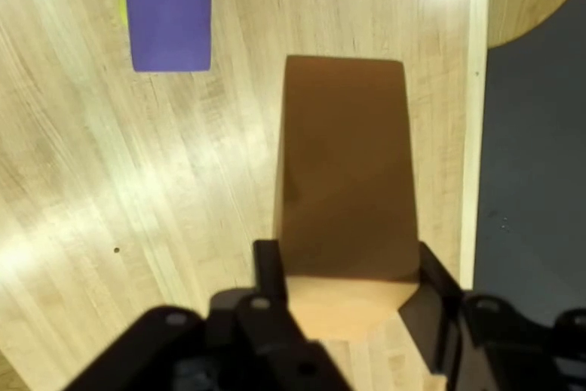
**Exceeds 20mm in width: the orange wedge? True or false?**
true

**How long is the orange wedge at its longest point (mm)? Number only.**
93

